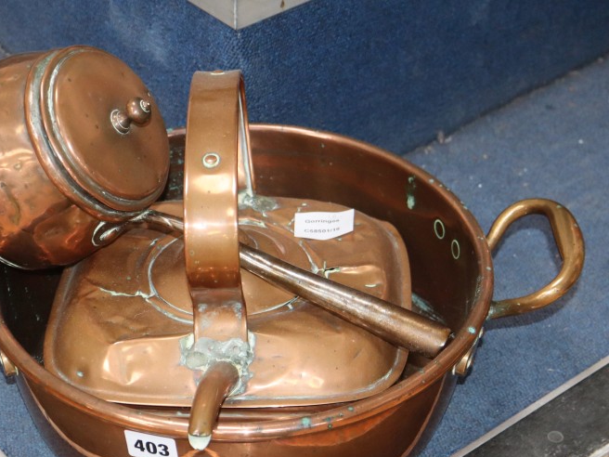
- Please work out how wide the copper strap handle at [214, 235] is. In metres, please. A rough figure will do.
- 0.03 metres.
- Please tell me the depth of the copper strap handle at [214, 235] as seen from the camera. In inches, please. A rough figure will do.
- 35 inches.
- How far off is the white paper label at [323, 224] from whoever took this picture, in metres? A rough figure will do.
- 1.11 metres.
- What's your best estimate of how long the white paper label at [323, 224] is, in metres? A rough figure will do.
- 0.04 metres.
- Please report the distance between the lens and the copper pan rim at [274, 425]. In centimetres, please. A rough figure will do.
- 92 centimetres.
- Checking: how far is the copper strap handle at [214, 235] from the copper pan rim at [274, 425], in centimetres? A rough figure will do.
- 13 centimetres.
